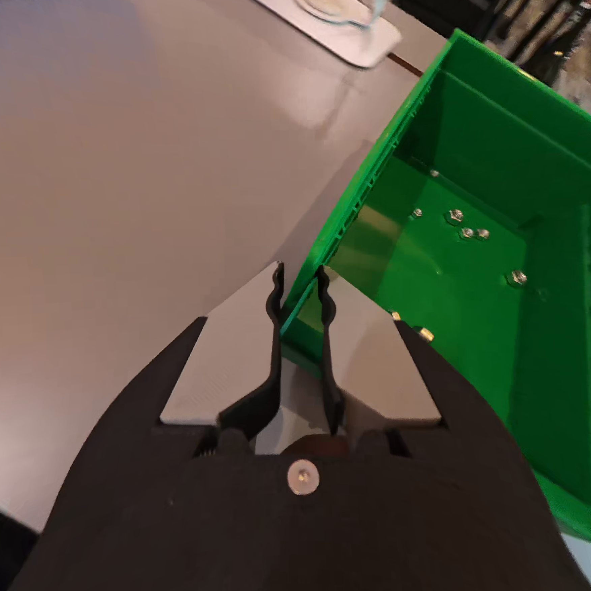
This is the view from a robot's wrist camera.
Input: what is distance of point <557, 363> to the camera
Output: About 20 cm
Input: Need depth of point <564, 30> from the camera.
Output: About 140 cm
Input: Is the separation between point <372, 87> and the camera under 20 cm? True or false?
Output: False
Input: Which is closer: point <527, 7>, point <512, 180>?
Output: Point <512, 180>
Input: Which is the far one, point <503, 416> or point <275, 120>?
Output: Point <275, 120>
Input: Could you tell me how far apart point <372, 87> and point <512, 180> really are?
Output: About 21 cm
